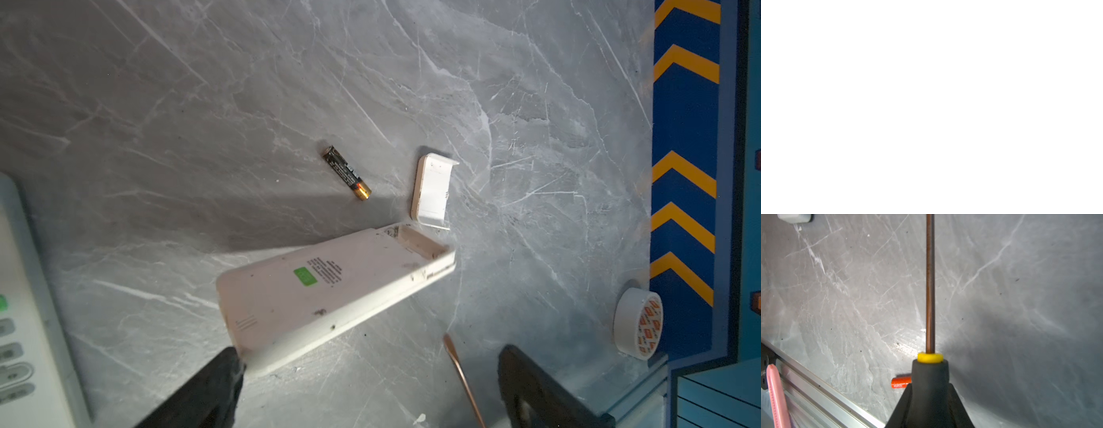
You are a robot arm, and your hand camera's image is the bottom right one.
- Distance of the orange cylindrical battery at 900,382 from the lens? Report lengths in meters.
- 0.132 meters.
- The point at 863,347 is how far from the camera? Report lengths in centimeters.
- 15.8 centimeters.
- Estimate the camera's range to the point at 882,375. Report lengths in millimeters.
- 151 millimeters.
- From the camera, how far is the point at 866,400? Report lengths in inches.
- 6.4 inches.
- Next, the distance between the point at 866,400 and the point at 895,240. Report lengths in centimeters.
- 18.7 centimeters.
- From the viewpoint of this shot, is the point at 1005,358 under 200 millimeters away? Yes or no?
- Yes.
